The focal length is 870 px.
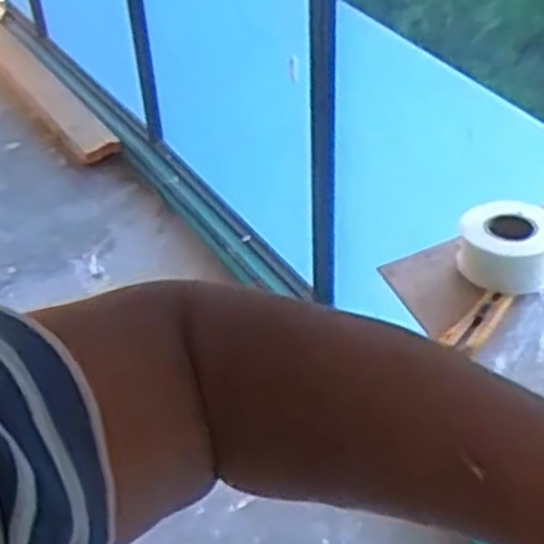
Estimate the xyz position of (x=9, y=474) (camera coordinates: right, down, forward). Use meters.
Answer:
(-0.085, 0.066, 0.278)

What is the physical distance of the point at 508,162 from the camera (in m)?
2.218

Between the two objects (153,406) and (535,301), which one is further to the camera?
(535,301)

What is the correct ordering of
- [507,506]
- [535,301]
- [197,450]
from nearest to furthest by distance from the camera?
[507,506]
[197,450]
[535,301]

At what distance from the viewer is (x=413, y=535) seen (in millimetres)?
2532

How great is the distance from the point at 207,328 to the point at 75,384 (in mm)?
71

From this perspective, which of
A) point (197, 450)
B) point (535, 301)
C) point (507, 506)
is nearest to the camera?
point (507, 506)

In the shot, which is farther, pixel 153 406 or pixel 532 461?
pixel 153 406

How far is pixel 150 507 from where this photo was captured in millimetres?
390

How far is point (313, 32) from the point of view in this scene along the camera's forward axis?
106.68 inches

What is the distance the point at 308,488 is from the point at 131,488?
79 mm

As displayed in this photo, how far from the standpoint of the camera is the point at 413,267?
1.015 m

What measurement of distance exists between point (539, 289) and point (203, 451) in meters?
0.641

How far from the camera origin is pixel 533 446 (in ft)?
1.056

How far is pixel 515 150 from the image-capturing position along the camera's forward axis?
2.190 metres

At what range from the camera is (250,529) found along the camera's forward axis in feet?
8.659

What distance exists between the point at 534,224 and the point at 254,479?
0.653 meters

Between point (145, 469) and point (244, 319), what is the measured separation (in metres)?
0.081

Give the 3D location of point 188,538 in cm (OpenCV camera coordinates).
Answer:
(-25.7, 82.0, 265.7)

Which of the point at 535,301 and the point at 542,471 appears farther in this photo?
the point at 535,301

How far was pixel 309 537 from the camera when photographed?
2588mm

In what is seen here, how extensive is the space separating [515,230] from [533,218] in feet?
0.081

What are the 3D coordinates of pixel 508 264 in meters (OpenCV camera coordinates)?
(0.254, -0.008, 0.937)
